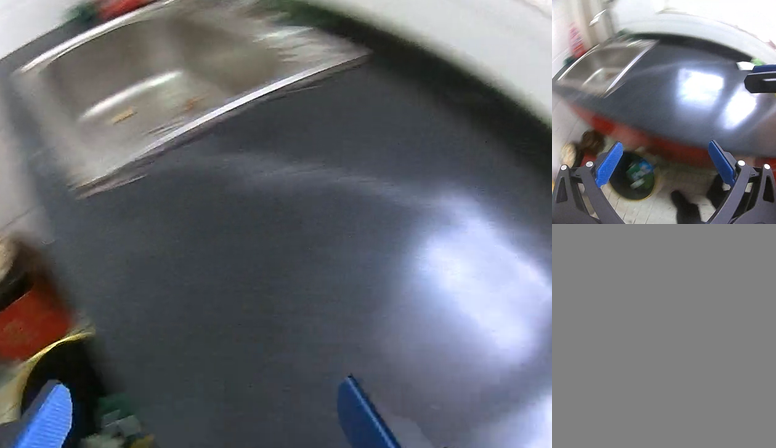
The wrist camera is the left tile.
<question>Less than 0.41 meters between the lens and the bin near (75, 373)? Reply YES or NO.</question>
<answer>NO</answer>
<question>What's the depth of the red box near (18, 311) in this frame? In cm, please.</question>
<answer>I'd say 83.1 centimeters.</answer>
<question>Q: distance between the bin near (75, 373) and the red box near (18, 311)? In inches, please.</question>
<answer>I'd say 17.0 inches.</answer>
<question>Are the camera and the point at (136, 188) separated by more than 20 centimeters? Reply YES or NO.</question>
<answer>YES</answer>
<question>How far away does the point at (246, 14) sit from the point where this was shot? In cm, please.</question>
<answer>Roughly 54.5 centimeters from the viewpoint.</answer>
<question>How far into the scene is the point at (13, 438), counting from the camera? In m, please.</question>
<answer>Its depth is about 0.063 meters.</answer>
